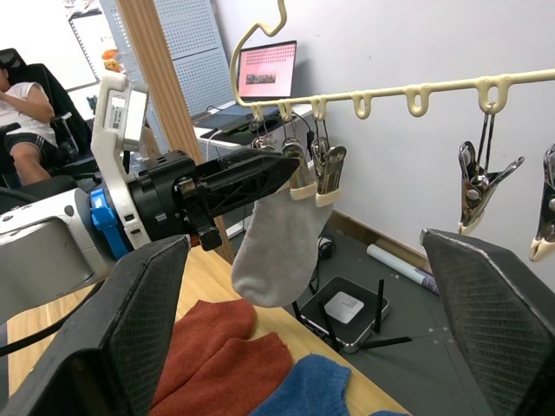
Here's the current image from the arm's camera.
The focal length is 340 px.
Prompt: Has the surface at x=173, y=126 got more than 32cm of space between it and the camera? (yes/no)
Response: Yes

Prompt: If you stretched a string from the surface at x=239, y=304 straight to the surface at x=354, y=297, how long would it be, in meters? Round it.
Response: ~0.77m

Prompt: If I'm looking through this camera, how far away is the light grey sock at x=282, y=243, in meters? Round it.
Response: ~0.32m

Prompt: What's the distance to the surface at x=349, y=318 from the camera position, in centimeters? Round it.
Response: ~106cm

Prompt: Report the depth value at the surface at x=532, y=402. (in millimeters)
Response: ~63mm

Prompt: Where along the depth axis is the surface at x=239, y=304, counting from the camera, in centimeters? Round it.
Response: ~44cm

